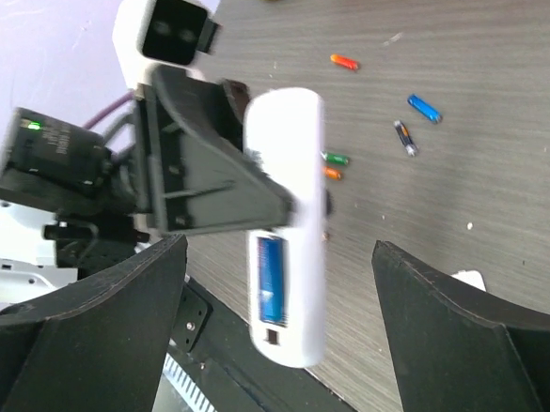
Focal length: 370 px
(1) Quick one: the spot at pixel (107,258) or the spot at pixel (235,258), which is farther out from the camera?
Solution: The more distant is the spot at pixel (235,258).
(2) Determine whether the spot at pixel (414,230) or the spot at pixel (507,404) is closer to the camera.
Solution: I'd say the spot at pixel (507,404).
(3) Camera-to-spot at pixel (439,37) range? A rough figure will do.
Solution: It's roughly 379 mm from the lens.
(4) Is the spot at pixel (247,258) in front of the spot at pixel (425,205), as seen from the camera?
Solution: No
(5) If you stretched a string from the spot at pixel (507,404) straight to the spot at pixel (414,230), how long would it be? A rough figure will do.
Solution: Looks like 287 mm.
